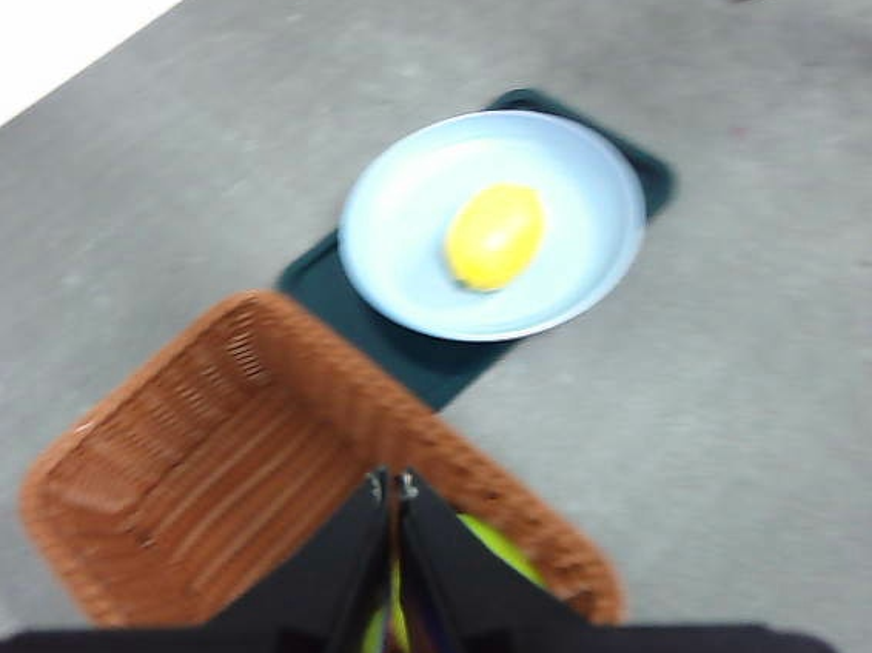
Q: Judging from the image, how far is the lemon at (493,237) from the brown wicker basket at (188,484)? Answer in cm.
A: 24.9 cm
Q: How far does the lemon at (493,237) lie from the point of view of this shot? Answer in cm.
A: 44.4 cm
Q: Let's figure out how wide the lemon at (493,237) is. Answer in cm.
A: 7.4 cm
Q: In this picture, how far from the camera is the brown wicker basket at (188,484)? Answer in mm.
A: 444 mm
